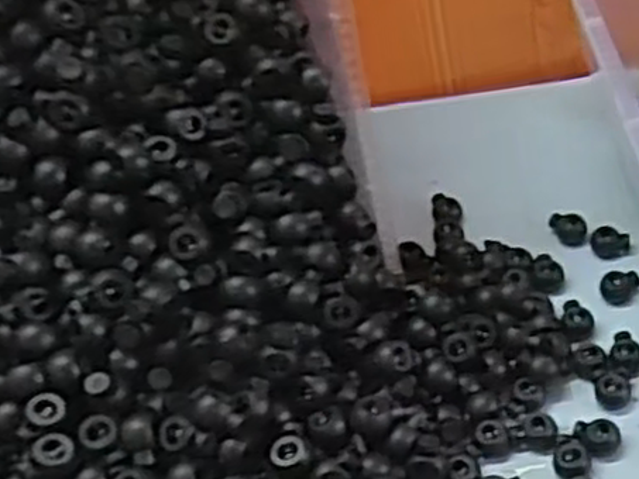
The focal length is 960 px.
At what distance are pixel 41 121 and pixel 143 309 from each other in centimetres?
9.4

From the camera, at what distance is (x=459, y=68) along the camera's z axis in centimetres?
65.7

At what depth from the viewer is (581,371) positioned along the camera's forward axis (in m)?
0.452

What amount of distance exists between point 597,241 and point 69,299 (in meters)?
0.263

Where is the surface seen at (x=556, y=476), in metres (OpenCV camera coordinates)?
(0.106, 0.108, 0.419)

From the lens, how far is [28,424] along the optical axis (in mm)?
431

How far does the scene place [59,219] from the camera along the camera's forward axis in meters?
0.460

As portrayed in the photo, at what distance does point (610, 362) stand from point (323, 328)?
13.8cm

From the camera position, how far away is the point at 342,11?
1.429 ft

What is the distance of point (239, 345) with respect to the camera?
42.7 cm

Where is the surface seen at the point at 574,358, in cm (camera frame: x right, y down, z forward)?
(12.4, 5.8, 45.8)

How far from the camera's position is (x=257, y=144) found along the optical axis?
0.477m

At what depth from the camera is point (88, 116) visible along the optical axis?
0.469 metres

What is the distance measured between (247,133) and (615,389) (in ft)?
0.684

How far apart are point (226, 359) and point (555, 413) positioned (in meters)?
0.150

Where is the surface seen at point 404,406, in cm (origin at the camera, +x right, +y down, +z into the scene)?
(3.8, 7.5, 43.4)

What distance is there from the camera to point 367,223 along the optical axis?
1.553ft
